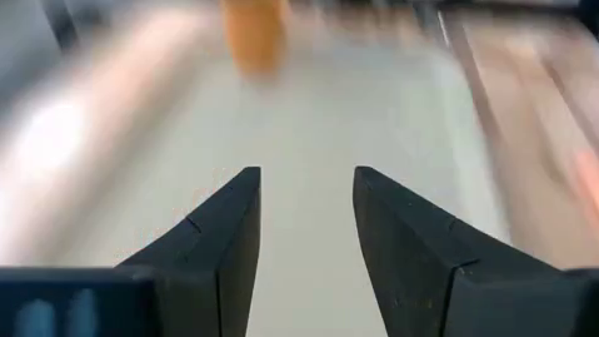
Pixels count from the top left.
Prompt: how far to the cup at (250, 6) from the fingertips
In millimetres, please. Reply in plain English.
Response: The cup at (250, 6) is located 392 mm from the end effector's fingertips.

